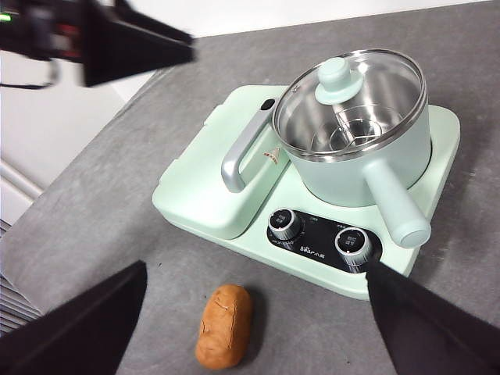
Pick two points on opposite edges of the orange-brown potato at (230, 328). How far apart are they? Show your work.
Actual span ≈ 5.7 cm
Endpoints: (200, 322), (250, 332)
Span in pixels = sqrt((250 - 200)^2 + (332 - 322)^2) = 51 px
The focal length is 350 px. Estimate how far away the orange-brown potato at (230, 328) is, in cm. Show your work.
Depth = focal length * actual span / span in pixels = 350 * 5.7 / 51 = 39.1 cm
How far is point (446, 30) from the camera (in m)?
0.591
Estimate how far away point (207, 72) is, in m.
0.872
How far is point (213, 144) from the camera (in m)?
0.514
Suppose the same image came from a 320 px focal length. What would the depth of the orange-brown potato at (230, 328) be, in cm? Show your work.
Depth = focal length * actual span / span in pixels = 320 * 5.7 / 51 = 35.8 cm
